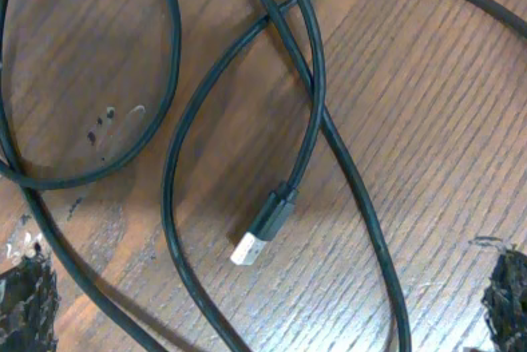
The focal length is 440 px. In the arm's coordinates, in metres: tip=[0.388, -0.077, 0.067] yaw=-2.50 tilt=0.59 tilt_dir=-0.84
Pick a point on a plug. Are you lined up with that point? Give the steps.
Plug: at (277, 208)
Going straight down, the gripper lands at: (274, 258)
Gap right in the picture ≈ 0.001 m
Gap up in the picture ≈ 0.019 m
Picture right, in the arm's axes = (cos(yaw), sin(yaw)) = (cos(-2.50), sin(-2.50)) = (-0.801, -0.598)
Picture up, in the arm's axes = (-sin(yaw), cos(yaw)) = (0.598, -0.801)
Move = gap right · picture right + gap up · picture up = 0.001 · (-0.801, -0.598) + 0.019 · (0.598, -0.801) = (0.011, -0.016) m
Goal = tip + move = (0.388, -0.077) + (0.011, -0.016) = (0.399, -0.093) m
Length of the move = √(0.011² + (-0.016)²) = 0.019 m
Lined up (within 0.02 m)? 0.019 < 0.02, so yes
